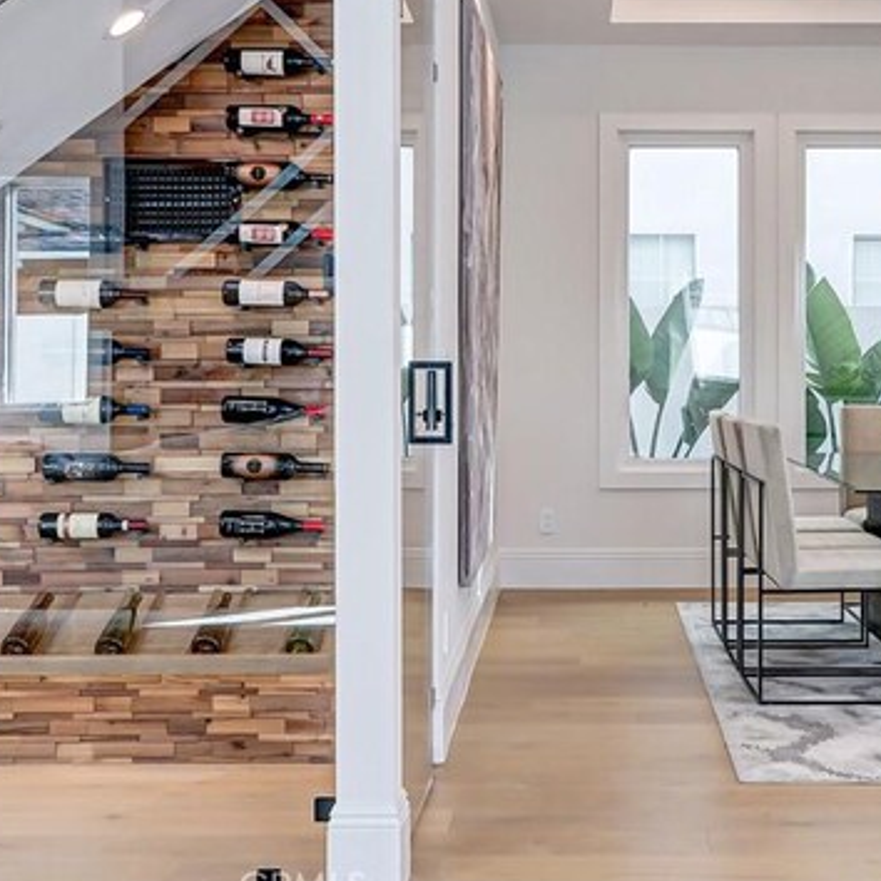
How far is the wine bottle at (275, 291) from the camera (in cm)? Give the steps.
Edge pixels: (220, 292), (330, 293)
Real size ~ 34.8 cm
Size in the image = sqrt((330 - 220)**2 + (293 - 292)**2) = 110 px
Focal length ~ 1200 px
Distance = focal length * real size / size in the image = 1200 * 34.8 / 110 = 379.6 cm
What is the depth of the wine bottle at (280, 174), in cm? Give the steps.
Edge pixels: (232, 176), (331, 176)
Real size ~ 31.2 cm
Size in the image = 331 - 232 = 99 px
Distance = focal length * real size / size in the image = 1200 * 31.2 / 99 = 378.2 cm
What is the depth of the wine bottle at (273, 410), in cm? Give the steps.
Edge pixels: (219, 410), (327, 410)
Real size ~ 33.7 cm
Size in the image = 327 - 219 = 108 px
Distance = focal length * real size / size in the image = 1200 * 33.7 / 108 = 374.4 cm
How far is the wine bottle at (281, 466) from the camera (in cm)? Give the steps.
Edge pixels: (218, 466), (330, 467)
Real size ~ 35.0 cm
Size in the image = sqrt((330 - 218)**2 + (467 - 466)**2) = 112 px
Distance = focal length * real size / size in the image = 1200 * 35.0 / 112 = 375.0 cm
